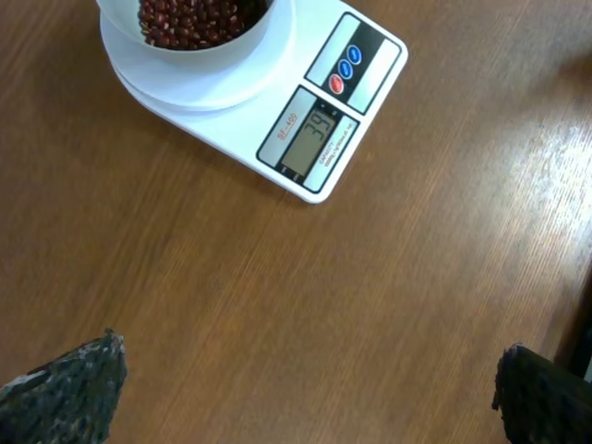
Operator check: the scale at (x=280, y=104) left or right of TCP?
Left.
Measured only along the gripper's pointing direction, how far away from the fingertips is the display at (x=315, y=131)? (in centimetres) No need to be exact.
24 cm.
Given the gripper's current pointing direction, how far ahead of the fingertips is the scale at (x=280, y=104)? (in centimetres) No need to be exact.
24 cm.
